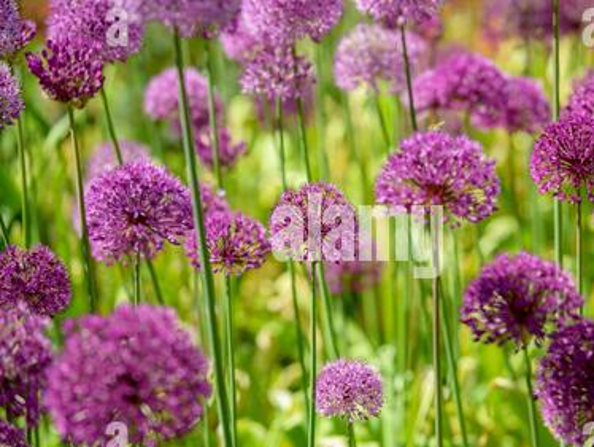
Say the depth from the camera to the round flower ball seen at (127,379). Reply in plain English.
Close to 33.7 inches.
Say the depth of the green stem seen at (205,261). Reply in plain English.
Looks like 36.7 inches.
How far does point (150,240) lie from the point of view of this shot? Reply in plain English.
43.2 inches from the camera.
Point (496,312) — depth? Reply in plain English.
Close to 38.4 inches.
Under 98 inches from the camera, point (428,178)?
Yep.
